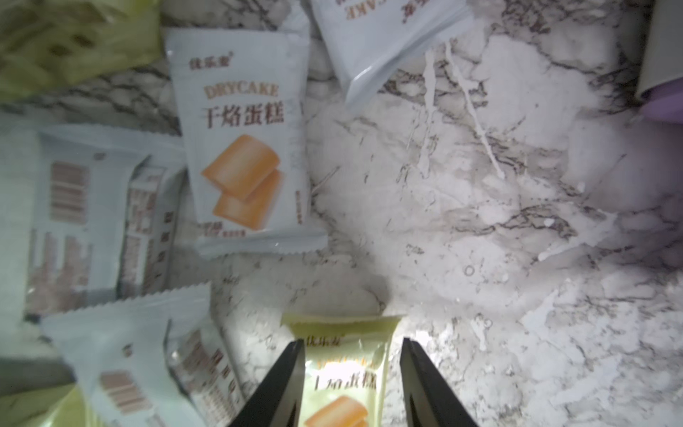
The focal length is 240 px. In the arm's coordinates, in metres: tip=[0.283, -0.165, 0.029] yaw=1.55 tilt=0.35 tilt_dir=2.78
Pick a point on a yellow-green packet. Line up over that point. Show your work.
Yellow-green packet: pixel (343, 377)
Going straight down, the gripper lands at: (347, 341)
Gap right in the picture ≈ -0.002 m
Gap up in the picture ≈ -0.016 m
Picture right, in the arm's axes = (cos(yaw), sin(yaw)) = (cos(1.55), sin(1.55)) = (0.021, 1.000)
Picture up, in the arm's axes = (-sin(yaw), cos(yaw)) = (-1.000, 0.021)
Move = gap right × picture right + gap up × picture up = -0.002 × (0.021, 1.000) + (-0.016) × (-1.000, 0.021) = (0.016, -0.002) m
New position = tip + move = (0.283, -0.165) + (0.016, -0.002) = (0.299, -0.167) m
Length of the move = √(0.016² + (-0.002)²) = 0.016 m
Lined up before the move (within 0.02 m)? 0.016 < 0.02, so yes
